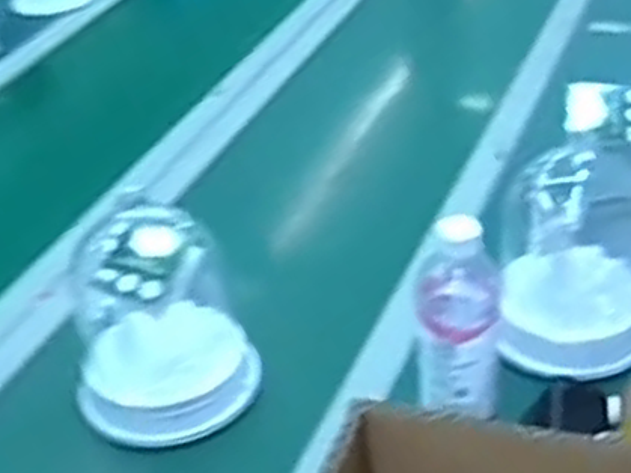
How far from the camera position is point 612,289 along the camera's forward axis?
38.42 inches

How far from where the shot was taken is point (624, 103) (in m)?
0.920

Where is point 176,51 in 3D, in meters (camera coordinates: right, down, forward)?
(-0.275, -0.368, 2.163)

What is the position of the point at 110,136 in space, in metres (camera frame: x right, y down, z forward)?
(-0.383, -0.188, 2.042)

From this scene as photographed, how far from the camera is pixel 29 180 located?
75.01 inches

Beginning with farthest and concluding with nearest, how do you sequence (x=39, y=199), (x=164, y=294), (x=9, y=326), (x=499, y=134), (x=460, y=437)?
(x=39, y=199) → (x=499, y=134) → (x=9, y=326) → (x=164, y=294) → (x=460, y=437)

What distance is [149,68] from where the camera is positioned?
84.36 inches

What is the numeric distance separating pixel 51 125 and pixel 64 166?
3.01 inches

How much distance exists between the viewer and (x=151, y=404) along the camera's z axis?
3.131 feet

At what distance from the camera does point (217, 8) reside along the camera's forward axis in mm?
2200

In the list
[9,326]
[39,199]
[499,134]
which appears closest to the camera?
[9,326]

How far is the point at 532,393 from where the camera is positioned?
3.118 feet

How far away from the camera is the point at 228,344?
98.0cm

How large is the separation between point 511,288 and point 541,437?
0.572 m

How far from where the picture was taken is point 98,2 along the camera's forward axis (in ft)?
5.912

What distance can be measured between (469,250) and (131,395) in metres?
0.349

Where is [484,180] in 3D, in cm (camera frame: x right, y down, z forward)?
(20.9, -7.0, 131.4)

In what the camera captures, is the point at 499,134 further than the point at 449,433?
Yes

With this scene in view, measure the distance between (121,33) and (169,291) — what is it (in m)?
1.276

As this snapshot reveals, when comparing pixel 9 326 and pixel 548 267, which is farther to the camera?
pixel 9 326

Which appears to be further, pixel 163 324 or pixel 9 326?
pixel 9 326

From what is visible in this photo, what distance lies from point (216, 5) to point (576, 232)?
1376 mm

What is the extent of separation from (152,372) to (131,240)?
0.150 metres
